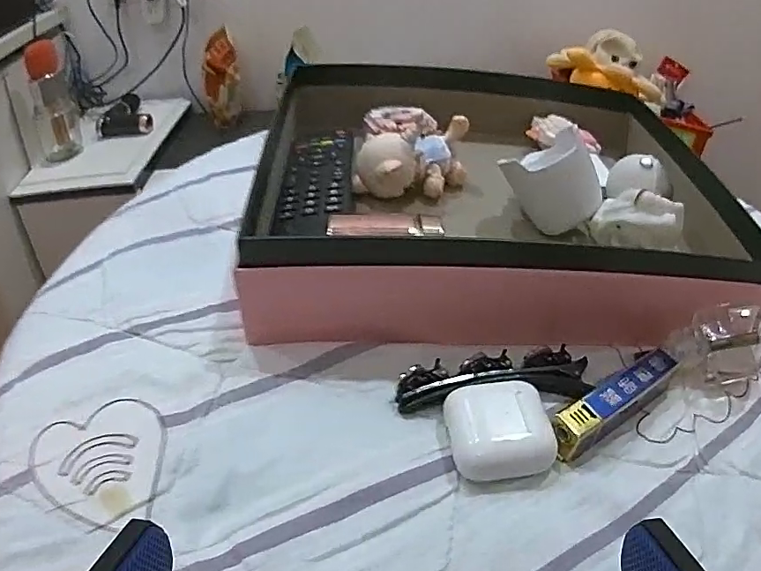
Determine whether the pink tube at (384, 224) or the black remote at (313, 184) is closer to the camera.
pink tube
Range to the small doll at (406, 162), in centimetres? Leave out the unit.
30.4
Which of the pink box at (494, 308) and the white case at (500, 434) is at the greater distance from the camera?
pink box
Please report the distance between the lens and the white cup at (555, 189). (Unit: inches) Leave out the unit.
11.3
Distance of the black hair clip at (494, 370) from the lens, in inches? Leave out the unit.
9.3
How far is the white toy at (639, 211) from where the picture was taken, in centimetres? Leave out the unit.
27.2
